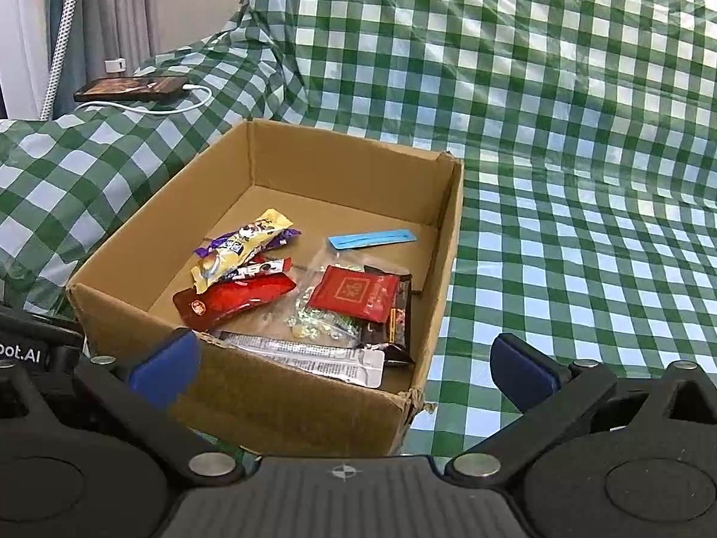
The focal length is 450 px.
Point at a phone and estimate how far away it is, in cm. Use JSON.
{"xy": [131, 89], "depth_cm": 52.1}
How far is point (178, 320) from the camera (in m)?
0.401
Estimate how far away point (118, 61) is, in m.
0.813
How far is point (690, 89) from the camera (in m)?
0.614
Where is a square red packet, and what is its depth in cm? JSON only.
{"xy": [356, 291], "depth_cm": 41.3}
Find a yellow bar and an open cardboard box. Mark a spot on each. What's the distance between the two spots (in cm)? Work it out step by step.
Yellow bar: pixel (241, 246), depth ≈ 44.4 cm
Open cardboard box: pixel (265, 396), depth ≈ 28.2 cm
Gap in the image plane ≈ 10.6 cm
Depth gap = 44.4 - 28.2 = 16.2 cm
Straight-line distance = √(gap in the image plane² + depth gap²) = √(10.6² + 16.2²) = 19.4 cm
